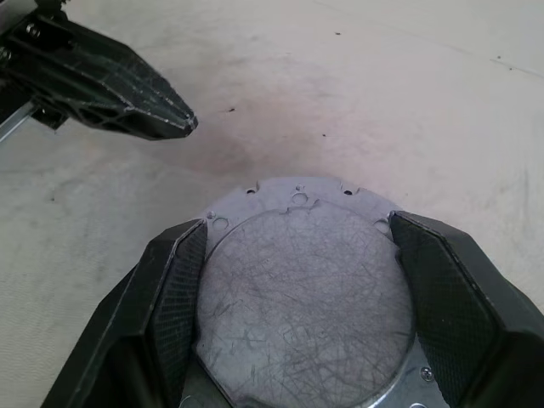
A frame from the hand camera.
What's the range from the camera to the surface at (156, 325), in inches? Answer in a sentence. The camera is separated from the surface at (156, 325) by 2.4 in.
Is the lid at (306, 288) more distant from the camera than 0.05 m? Yes.
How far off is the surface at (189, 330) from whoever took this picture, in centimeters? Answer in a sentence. The depth of the surface at (189, 330) is 7.7 cm.
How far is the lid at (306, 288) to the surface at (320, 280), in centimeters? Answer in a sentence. Measured point to point, the lid at (306, 288) and the surface at (320, 280) are 0.4 cm apart.
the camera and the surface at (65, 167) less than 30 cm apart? Yes.
